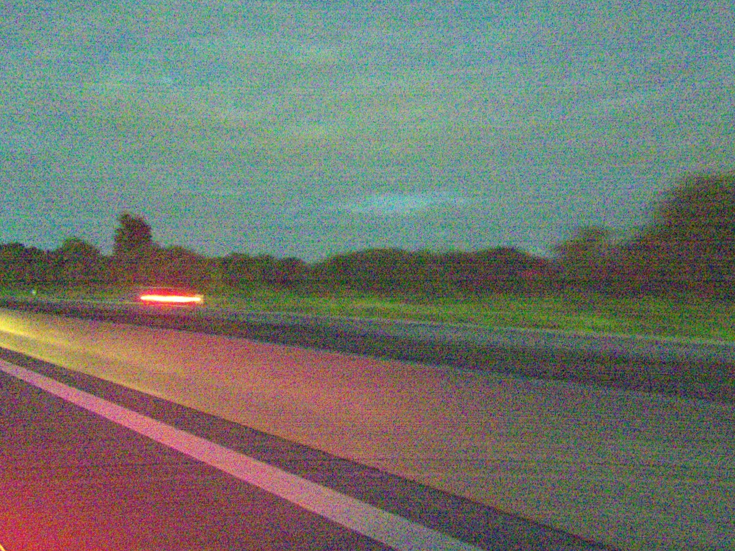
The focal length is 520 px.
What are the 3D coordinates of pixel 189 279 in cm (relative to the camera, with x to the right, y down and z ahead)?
(-1843, 38, 5518)

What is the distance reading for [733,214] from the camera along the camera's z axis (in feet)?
73.2

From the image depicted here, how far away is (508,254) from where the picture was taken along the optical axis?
101 feet

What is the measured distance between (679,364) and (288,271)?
42.2 meters

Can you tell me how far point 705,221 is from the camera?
22.8 meters

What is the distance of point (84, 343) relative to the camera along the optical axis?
8892 mm

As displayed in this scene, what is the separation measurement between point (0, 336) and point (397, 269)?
83.1ft

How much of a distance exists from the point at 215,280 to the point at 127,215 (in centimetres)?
2501

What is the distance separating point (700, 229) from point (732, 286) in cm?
276

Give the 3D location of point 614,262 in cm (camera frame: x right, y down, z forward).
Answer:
(1244, -63, 2581)

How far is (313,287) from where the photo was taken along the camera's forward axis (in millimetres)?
41471

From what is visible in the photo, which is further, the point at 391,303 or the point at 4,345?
the point at 391,303

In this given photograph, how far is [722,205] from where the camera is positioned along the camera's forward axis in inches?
870

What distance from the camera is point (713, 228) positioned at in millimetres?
22510

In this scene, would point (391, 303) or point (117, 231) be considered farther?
point (117, 231)

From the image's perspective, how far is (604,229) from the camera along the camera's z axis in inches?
1042

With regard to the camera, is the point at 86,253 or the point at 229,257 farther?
the point at 86,253

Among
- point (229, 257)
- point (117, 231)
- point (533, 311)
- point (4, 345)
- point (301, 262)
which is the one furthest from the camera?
point (117, 231)

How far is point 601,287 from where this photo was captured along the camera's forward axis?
2667 cm

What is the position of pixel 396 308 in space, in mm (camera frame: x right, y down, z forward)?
(1714, 1947, 31144)

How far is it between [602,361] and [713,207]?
814 inches

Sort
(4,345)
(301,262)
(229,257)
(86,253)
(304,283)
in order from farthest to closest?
(86,253), (229,257), (301,262), (304,283), (4,345)

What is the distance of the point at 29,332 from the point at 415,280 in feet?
83.5
